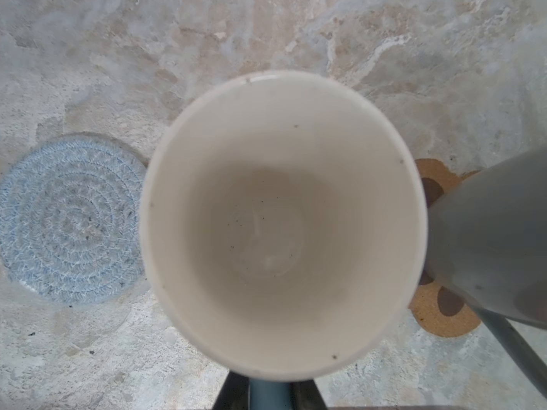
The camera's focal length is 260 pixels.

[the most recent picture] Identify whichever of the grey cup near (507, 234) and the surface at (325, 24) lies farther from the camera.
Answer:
The surface at (325, 24)
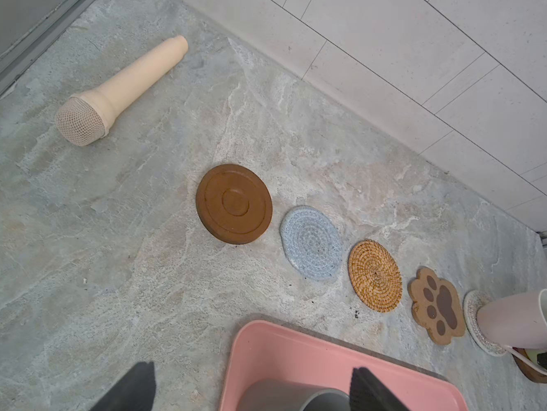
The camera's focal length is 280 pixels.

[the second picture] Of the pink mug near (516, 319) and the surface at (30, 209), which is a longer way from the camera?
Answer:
The pink mug near (516, 319)
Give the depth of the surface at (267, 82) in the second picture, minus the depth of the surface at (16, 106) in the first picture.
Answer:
32.9 cm
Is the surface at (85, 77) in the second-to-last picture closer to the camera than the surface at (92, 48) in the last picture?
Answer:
Yes
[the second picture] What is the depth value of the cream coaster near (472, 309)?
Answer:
51.5 cm
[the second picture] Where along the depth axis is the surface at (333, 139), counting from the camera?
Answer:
53.6 cm
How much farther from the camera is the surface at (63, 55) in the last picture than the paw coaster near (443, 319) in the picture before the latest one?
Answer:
16.5 cm
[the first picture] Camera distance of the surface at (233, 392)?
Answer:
7.2 cm
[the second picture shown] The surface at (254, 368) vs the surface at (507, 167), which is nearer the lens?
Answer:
The surface at (254, 368)
